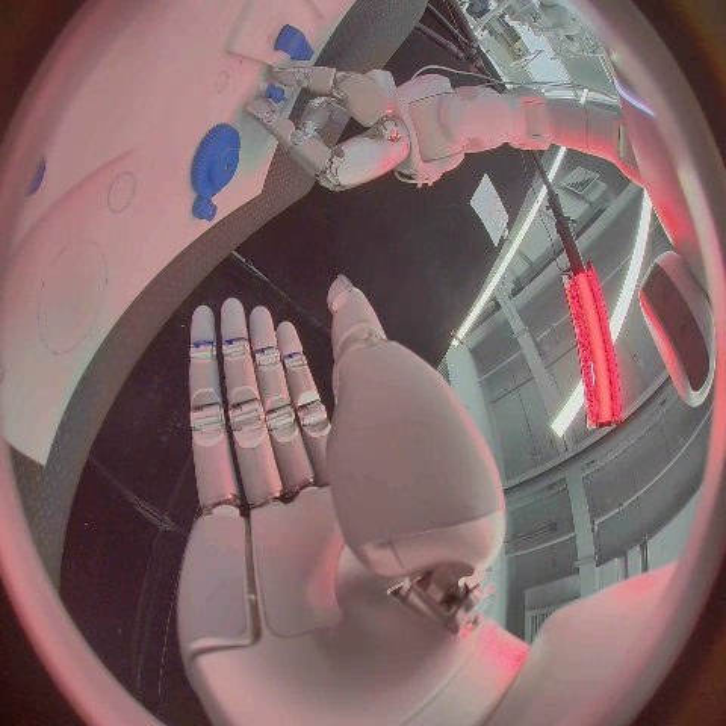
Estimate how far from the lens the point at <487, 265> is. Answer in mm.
Its depth is about 980 millimetres.
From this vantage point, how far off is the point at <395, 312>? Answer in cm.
101.1 centimetres, roughly.
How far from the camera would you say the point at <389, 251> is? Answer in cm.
The camera is 89.7 centimetres from the point at <389, 251>.
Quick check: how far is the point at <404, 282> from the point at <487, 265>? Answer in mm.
About 538 millimetres apart.
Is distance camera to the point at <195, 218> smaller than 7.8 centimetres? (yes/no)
No
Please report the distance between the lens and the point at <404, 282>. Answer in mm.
I'd say 959 millimetres.
